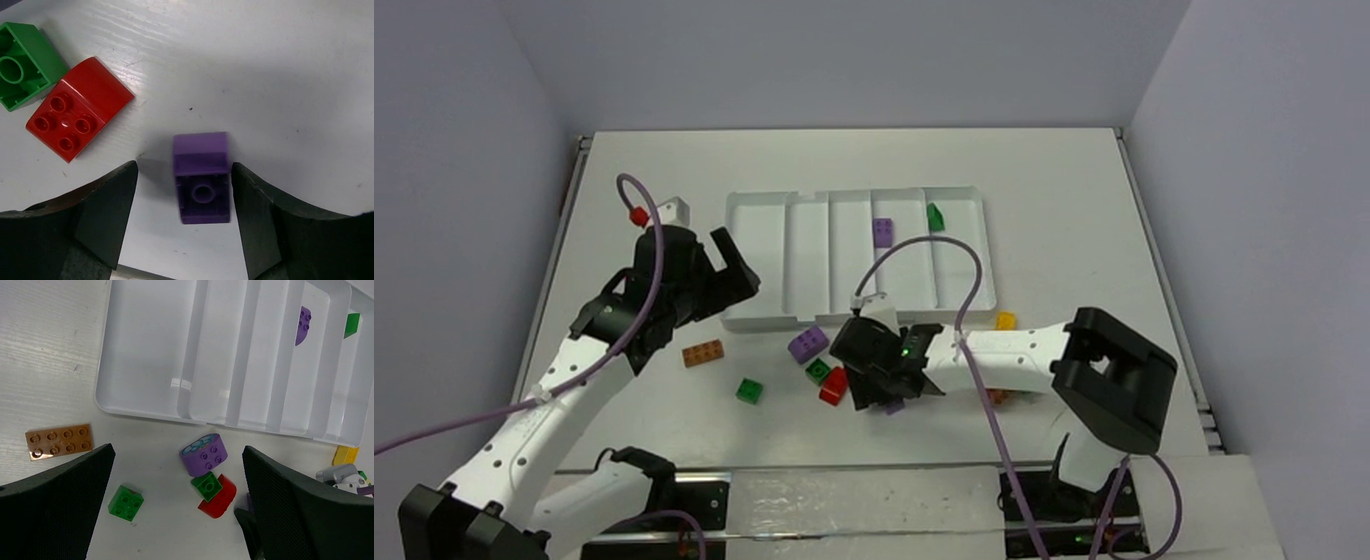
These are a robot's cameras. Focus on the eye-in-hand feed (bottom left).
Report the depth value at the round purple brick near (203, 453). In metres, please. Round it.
Close to 0.29 metres.

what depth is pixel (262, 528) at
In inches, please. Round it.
Roughly 4 inches from the viewpoint.

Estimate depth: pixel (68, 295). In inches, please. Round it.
That's 10 inches.

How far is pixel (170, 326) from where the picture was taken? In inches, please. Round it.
About 12 inches from the camera.

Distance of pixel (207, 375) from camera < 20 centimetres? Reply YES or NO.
NO

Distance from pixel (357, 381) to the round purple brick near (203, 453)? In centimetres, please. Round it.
That's roughly 37 centimetres.

